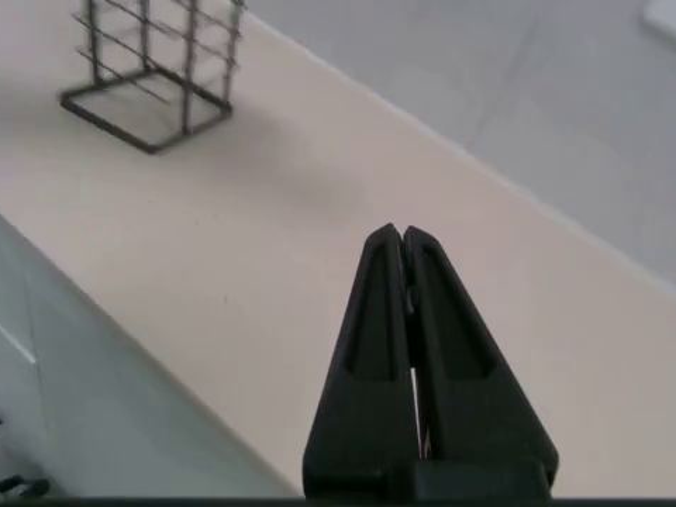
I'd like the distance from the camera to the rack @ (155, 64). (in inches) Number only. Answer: 20.4
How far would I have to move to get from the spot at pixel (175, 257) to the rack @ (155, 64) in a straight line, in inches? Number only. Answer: 10.6
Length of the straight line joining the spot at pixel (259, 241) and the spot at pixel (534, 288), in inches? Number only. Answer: 11.0
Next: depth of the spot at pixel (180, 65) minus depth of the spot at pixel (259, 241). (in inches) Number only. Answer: 5.2
